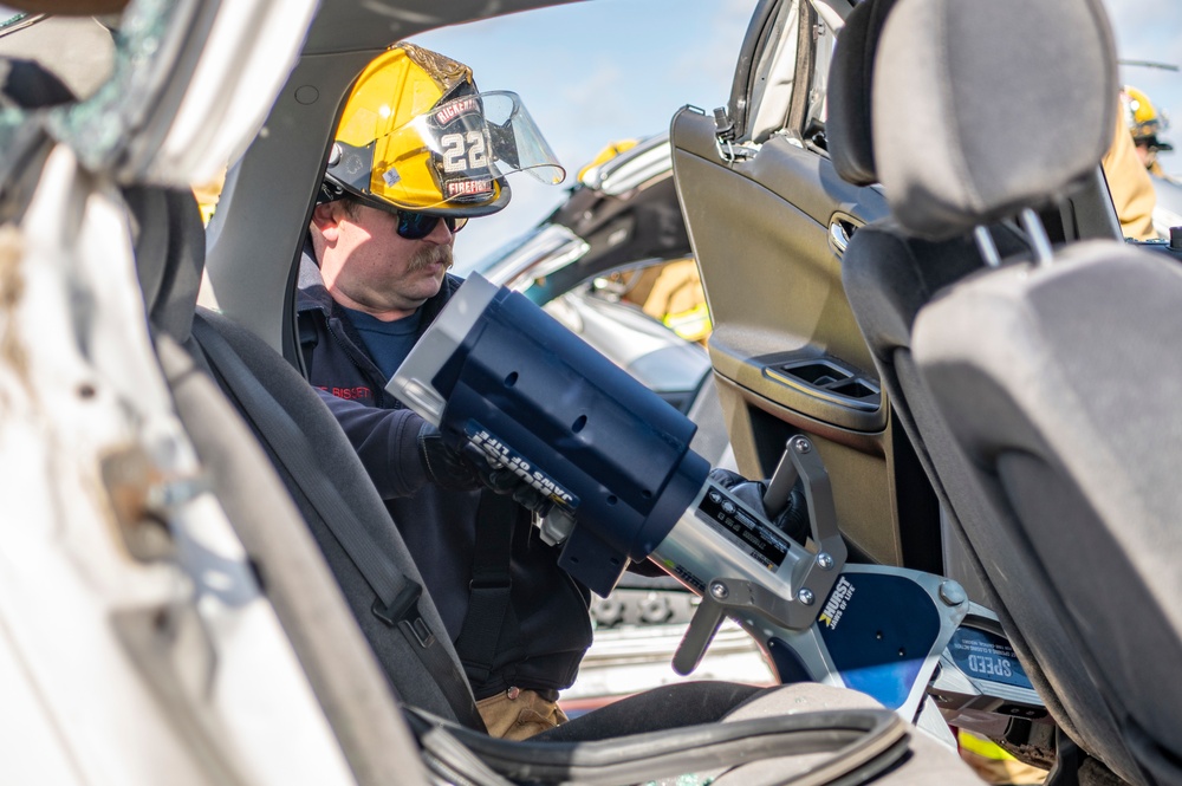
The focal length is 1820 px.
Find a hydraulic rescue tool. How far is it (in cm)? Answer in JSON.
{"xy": [695, 515], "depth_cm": 212.4}
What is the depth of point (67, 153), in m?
1.511
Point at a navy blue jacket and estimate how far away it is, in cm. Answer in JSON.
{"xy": [439, 506], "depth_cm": 255.2}
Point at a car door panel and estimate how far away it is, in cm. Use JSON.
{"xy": [799, 331], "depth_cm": 297.5}
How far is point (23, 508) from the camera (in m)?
1.475
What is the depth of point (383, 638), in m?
1.920
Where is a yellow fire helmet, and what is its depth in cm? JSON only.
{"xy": [433, 138], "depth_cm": 259.4}
